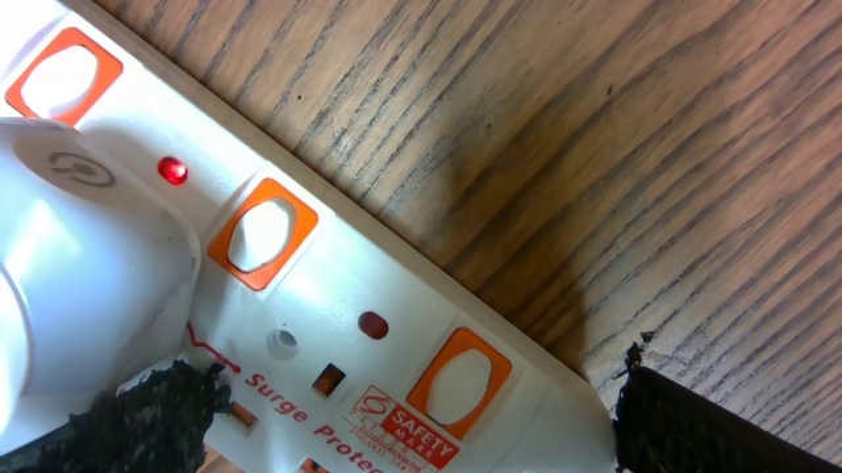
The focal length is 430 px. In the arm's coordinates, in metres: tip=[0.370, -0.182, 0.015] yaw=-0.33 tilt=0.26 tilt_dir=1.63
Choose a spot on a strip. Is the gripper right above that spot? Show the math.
Strip: at (382, 302)
Spot straight below the gripper: (416, 391)
Gap right in the image ≈ -0.009 m
Gap up in the image ≈ 0.019 m
Image right, in the arm's axes = (cos(yaw), sin(yaw)) = (cos(-0.33), sin(-0.33)) = (0.946, -0.324)
Image up, in the arm's axes = (-sin(yaw), cos(yaw)) = (0.324, 0.946)
Move = gap right × image right + gap up × image up = -0.009 × (0.946, -0.324) + 0.019 × (0.324, 0.946) = (-0.002, 0.021) m
Target = tip + move = (0.370, -0.182) + (-0.002, 0.021) = (0.368, -0.161) m
Length of the move = √((-0.002)² + 0.021²) = 0.021 m
Lined up (within 0.02 m)? 0.021 ≥ 0.02, so no
